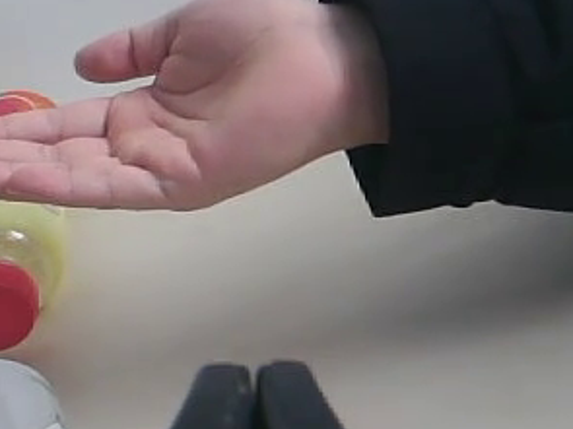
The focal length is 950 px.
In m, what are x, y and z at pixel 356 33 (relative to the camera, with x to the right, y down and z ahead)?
(0.024, -0.061, 0.324)

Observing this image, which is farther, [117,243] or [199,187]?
[117,243]

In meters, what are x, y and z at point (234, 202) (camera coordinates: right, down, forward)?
(-0.030, -0.007, 0.536)

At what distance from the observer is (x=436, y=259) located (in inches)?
17.97

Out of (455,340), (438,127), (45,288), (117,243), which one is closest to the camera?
(438,127)

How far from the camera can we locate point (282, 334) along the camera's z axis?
435 millimetres

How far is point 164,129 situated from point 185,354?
0.470 feet

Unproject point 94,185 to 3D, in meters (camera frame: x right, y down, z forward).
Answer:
(-0.064, -0.010, 0.317)

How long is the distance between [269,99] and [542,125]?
0.304 ft

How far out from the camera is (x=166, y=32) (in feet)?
1.112

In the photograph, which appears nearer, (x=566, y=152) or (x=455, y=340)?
(x=566, y=152)

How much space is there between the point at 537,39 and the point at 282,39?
0.275 feet

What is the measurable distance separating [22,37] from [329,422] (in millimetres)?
609

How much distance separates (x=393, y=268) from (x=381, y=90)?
6.01 inches

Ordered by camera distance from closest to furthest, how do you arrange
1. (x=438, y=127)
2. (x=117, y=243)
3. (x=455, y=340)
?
(x=438, y=127)
(x=455, y=340)
(x=117, y=243)

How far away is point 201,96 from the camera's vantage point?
13.08 inches

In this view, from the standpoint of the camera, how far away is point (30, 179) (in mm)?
316

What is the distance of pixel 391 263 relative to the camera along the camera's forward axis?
46.1cm

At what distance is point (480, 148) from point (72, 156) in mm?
139

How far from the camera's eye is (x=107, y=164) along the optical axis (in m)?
0.323

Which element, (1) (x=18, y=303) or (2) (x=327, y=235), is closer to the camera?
(1) (x=18, y=303)

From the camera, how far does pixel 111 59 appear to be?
0.346m

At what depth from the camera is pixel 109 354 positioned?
0.452 meters
